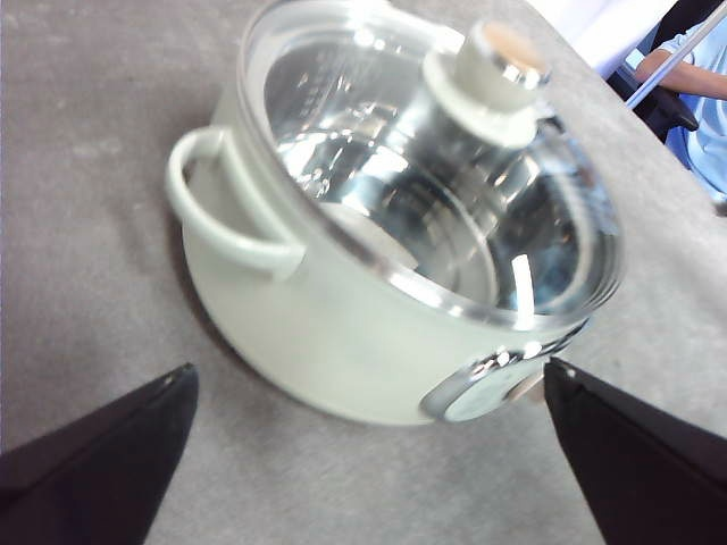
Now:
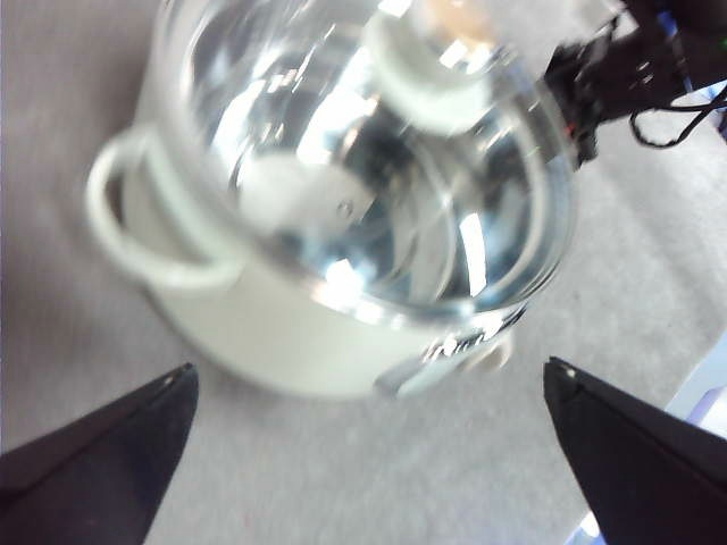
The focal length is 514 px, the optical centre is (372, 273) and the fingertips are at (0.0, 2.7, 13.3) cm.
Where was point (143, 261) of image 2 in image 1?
[216, 228]
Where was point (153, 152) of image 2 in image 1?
[230, 143]
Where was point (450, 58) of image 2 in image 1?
[511, 73]
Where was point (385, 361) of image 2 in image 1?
[435, 371]
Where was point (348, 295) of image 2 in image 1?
[406, 278]
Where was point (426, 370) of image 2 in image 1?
[476, 390]
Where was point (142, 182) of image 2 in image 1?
[215, 173]
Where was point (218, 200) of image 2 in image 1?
[290, 180]
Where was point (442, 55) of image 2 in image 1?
[505, 69]
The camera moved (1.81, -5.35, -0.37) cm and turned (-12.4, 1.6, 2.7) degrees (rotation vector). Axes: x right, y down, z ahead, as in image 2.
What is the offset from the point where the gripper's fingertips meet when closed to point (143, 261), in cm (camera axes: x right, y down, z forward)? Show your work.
Match in image 1: (216, 228)
Lens distortion: small
Without the rotation = (216, 228) rotated by (12.4, -1.6, -2.7) degrees = (188, 119)
Disparity in y = 119 − 261 = -142 px
Pixels from centre = 119 − 273 = -154 px
Depth = (focal length × move down − pixels from centre × move ahead) ÷ disparity = (514 × (-5.35) − (-154) × (-0.37)) ÷ (-142) = (-2749.9 − 56.98) ÷ (-142) = -2806.88 ÷ (-142) = 19.8 cm
Right of the camera = (x − centre x) × depth ÷ focal length = (143 − 372) × 19.8 ÷ 514 = -8.8 cm
Down from the camera = (y − centre y) × depth ÷ focal length = (261 − 273) × 19.8 ÷ 514 = -0.5 cm
Offset = (right, down, depth) − fingertips = (-8.8, -0.5, 19.8) − (0.0, 2.7, 13.3) = (-8.8, -3.2, 6.5) cm
Is that point where the fingertips would close? no
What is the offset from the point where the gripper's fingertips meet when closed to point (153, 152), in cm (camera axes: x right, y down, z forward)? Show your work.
Match in image 1: (230, 143)
Lens distortion: small
Without the rotation = (230, 143) rotated by (12.4, -1.6, -2.7) degrees = (193, 22)
Disparity in y = 22 − 152 = -130 px
Pixels from centre = 22 − 273 = -251 px
Depth = (focal length × move down − pixels from centre × move ahead) ÷ disparity = (514 × (-5.35) − (-251) × (-0.37)) ÷ (-130) = (-2749.9 − 92.87) ÷ (-130) = -2842.77 ÷ (-130) = 21.9 cm
Right of the camera = (x − centre x) × depth ÷ focal length = (153 − 372) × 21.9 ÷ 514 = -9.3 cm
Down from the camera = (y − centre y) × depth ÷ focal length = (152 − 273) × 21.9 ÷ 514 = -5.2 cm
Offset = (right, down, depth) − fingertips = (-9.3, -5.2, 21.9) − (0.0, 2.7, 13.3) = (-9.3, -7.9, 8.6) cm
Is that point where the fingertips would close? no
